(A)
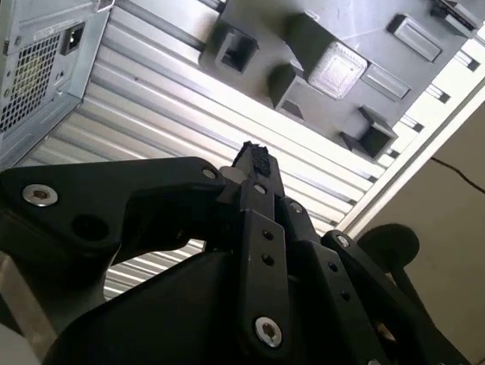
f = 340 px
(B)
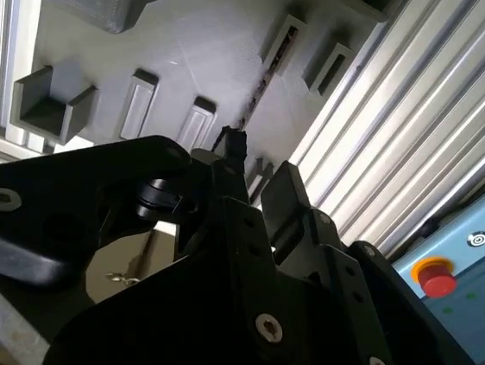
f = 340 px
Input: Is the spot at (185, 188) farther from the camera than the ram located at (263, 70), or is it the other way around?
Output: ram located at (263, 70)
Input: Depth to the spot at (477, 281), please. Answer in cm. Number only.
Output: 32.4
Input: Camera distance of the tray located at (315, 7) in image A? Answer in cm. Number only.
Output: 30.4
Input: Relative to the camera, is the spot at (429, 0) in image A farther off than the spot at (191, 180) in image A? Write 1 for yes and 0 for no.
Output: 1
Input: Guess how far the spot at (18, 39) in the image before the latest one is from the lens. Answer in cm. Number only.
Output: 16.5
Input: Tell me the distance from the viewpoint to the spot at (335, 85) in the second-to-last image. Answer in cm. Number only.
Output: 20.3
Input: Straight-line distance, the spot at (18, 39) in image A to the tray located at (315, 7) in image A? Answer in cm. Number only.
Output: 24.1
